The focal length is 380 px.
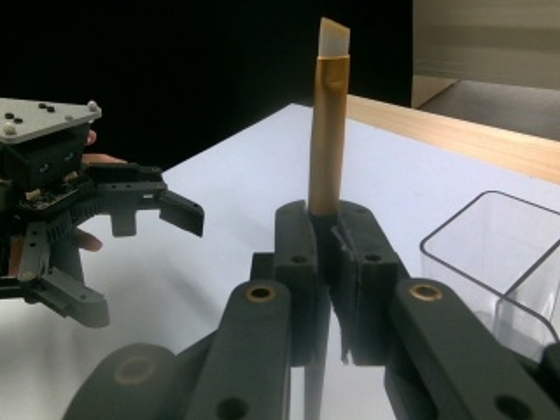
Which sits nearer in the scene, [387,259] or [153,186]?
[387,259]

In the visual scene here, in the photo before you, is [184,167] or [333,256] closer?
[333,256]

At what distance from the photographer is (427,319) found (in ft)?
0.203

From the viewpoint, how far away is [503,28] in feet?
4.322

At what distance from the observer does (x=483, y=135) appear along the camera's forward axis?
0.465 m

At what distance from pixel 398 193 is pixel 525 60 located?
51.12 inches

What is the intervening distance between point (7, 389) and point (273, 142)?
0.401 m

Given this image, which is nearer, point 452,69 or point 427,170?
point 427,170

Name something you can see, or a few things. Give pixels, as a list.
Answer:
- pencil (328, 132)

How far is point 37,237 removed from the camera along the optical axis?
0.224m

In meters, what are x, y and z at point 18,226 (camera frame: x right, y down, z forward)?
(-0.161, 0.010, 0.235)

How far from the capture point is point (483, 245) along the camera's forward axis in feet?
0.717

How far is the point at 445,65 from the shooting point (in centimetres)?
157.2

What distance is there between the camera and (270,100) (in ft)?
3.398

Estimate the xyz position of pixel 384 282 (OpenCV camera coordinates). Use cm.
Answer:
(2.1, 1.5, 7.6)

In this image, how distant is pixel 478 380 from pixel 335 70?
66 mm

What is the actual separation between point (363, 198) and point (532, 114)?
65.80 inches

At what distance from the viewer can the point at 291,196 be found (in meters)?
0.429
